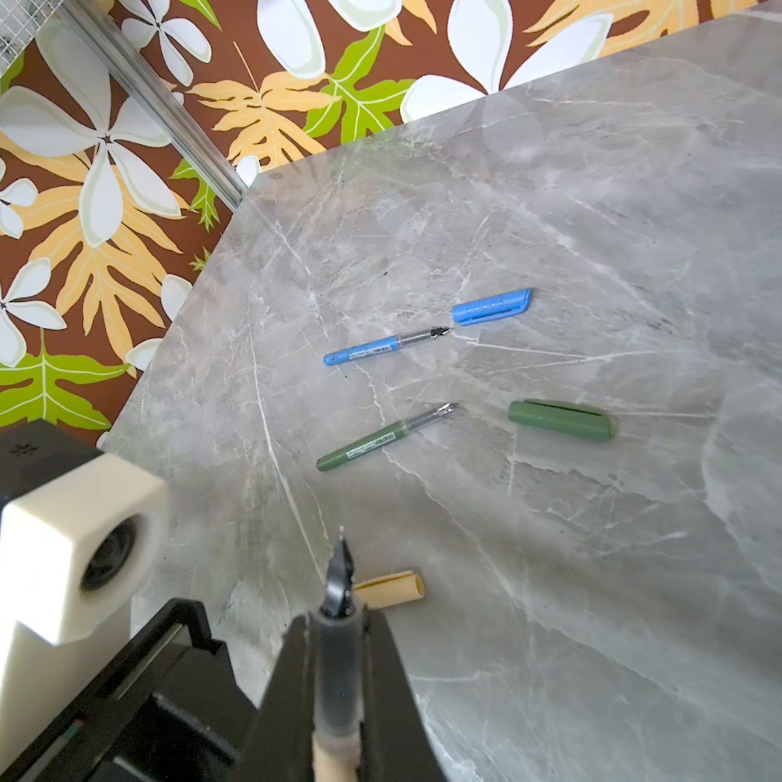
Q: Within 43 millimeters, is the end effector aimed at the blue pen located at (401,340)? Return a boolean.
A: false
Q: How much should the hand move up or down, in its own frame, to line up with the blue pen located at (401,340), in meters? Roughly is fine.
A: down 0.04 meters
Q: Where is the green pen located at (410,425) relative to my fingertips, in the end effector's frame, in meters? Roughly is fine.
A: right 0.06 meters, then down 0.08 meters, then forward 0.22 meters
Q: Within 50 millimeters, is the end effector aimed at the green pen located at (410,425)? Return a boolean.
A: false
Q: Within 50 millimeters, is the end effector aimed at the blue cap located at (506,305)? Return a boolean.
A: false
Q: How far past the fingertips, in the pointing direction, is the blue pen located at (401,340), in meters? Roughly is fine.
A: about 0.29 meters
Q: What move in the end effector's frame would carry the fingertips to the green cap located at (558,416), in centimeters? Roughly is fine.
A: right 14 centimeters, then down 5 centimeters, then forward 17 centimeters
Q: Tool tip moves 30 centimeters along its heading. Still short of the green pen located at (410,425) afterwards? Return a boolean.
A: false
